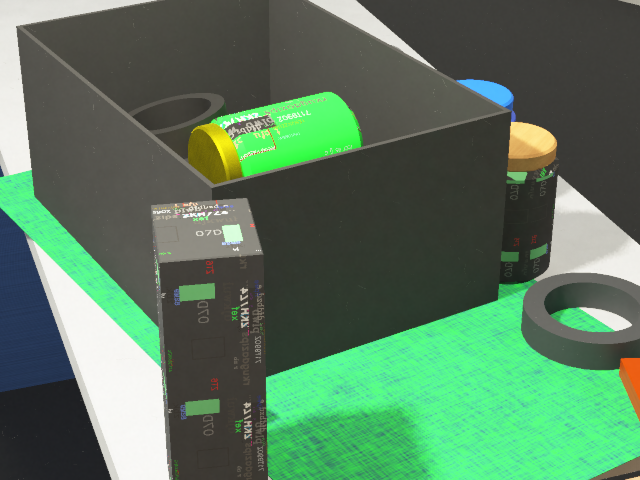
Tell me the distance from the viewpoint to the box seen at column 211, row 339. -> approximately 0.828 m
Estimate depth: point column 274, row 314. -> approximately 1.030 m
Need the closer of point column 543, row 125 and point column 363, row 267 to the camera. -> point column 363, row 267
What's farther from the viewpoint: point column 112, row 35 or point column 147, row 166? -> point column 112, row 35
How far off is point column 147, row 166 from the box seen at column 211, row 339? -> approximately 0.255 m
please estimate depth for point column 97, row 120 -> approximately 1.116 m
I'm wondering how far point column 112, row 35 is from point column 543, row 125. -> approximately 2.367 m
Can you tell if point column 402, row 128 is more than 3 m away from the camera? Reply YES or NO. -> NO
